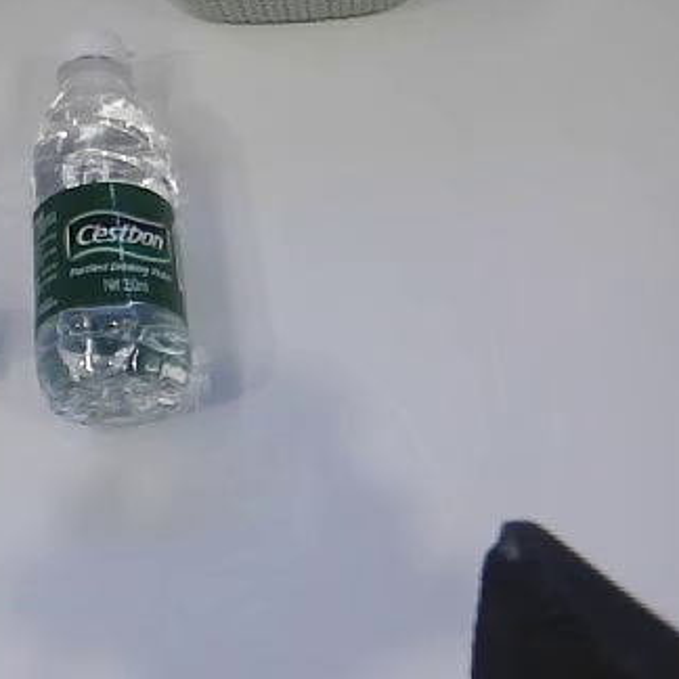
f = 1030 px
Advance the TCP 19 centimetres along its approach direction: would it remain short of the bottle at column 114, row 342?

Yes

I need to line up with the bottle at column 114, row 342. How far sideways? Tell me briefly.

Should be 2.7 centimetres to the left.

